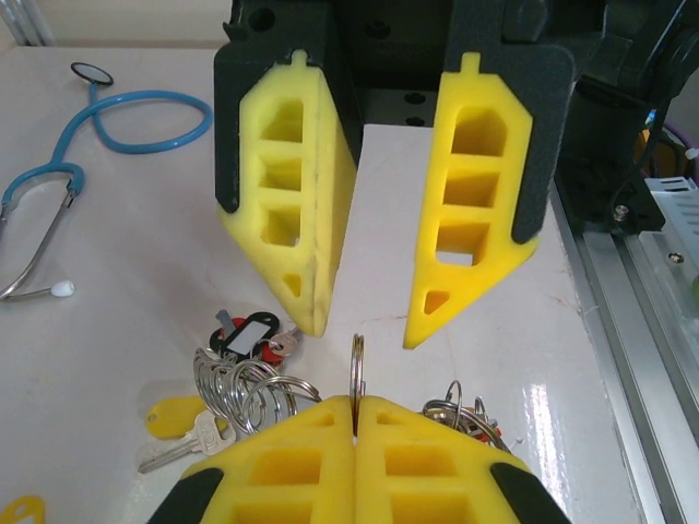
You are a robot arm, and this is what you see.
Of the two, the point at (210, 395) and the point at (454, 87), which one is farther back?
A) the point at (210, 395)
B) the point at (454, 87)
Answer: A
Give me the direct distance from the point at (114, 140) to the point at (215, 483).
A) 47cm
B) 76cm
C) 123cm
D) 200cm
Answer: A
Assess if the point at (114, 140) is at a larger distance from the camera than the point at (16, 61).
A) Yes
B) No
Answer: B
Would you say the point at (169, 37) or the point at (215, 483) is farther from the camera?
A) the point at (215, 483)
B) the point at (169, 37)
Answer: B
